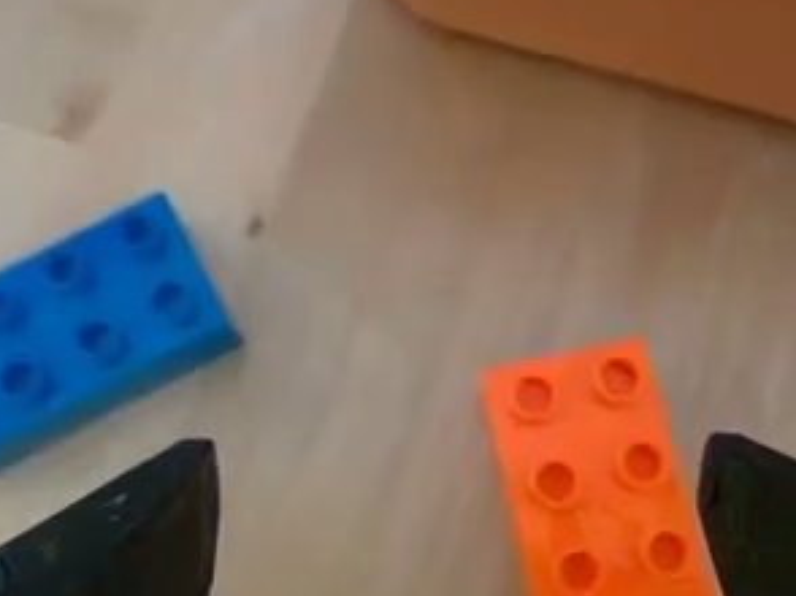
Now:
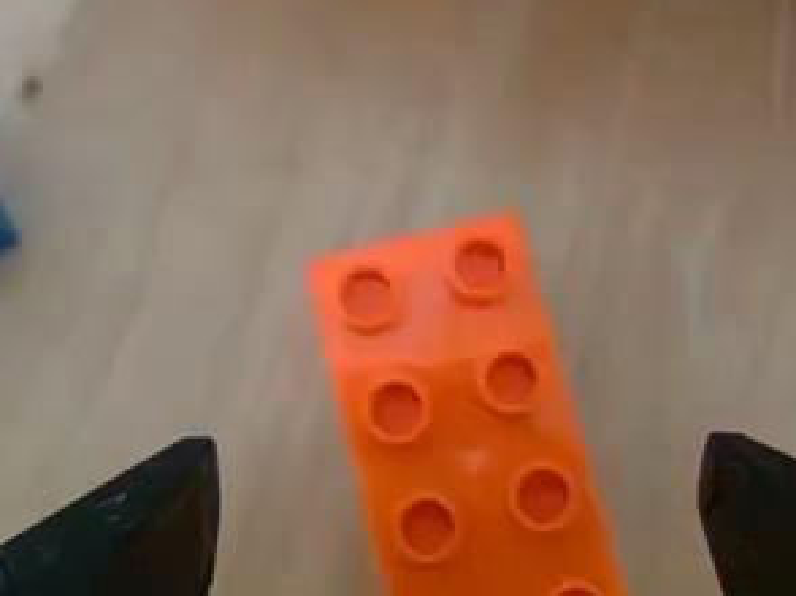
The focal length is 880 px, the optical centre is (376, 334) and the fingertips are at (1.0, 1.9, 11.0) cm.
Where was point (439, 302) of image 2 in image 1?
[587, 403]
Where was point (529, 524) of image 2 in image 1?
[656, 573]
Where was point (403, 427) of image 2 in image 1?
[561, 496]
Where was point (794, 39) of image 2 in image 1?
out of view
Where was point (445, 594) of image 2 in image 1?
out of view
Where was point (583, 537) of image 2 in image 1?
[697, 586]
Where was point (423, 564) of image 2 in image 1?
out of view
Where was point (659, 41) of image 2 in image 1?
[744, 210]
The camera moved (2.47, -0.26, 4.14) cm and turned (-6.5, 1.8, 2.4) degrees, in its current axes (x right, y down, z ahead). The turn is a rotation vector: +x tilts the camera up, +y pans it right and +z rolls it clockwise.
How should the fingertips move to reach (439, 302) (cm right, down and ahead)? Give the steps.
In image 1: (587, 403)
Lens distortion: small
With the camera's turn undone = (587, 403) rotated by (6.5, -1.8, -2.4) degrees = (558, 295)
Parallax in x = 558 − 439 = 119 px
Pixels from centre = 558 − 376 = 182 px
Depth = (focal length × move right − pixels from centre × move ahead) / parallax = (880 × 2.47 − 182 × 4.14) / 119 = (2173.6 − 753.48) / 119 = 1420.12 / 119 = 11.9 cm
Right of the camera = (x − centre x) × depth / focal length = (439 − 376) × 11.9 / 880 = 0.9 cm
Down from the camera = (y − centre y) × depth / focal length = (302 − 334) × 11.9 / 880 = -0.4 cm
From the fingertips = (right, down, depth) − fingertips = (0.9, -0.4, 11.9) − (1.0, 1.9, 11.0) = (-0.1, -2.3, 0.9) cm
Between the fingers? no
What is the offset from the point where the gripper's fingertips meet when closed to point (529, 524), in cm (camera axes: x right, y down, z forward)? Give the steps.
In image 1: (656, 573)
Lens distortion: small
With the camera's turn undone = (656, 573) rotated by (6.5, -1.8, -2.4) degrees = (627, 456)
Parallax in x = 627 − 529 = 98 px
Pixels from centre = 627 − 376 = 251 px
Depth = (focal length × move right − pixels from centre × move ahead) / parallax = (880 × 2.47 − 251 × 4.14) / 98 = (2173.6 − 1039.14) / 98 = 1134.46 / 98 = 11.6 cm
Right of the camera = (x − centre x) × depth / focal length = (529 − 376) × 11.6 / 880 = 2.0 cm
Down from the camera = (y − centre y) × depth / focal length = (524 − 334) × 11.6 / 880 = 2.5 cm
From the fingertips = (right, down, depth) − fingertips = (2.0, 2.5, 11.6) − (1.0, 1.9, 11.0) = (1.0, 0.6, 0.6) cm
Between the fingers? yes
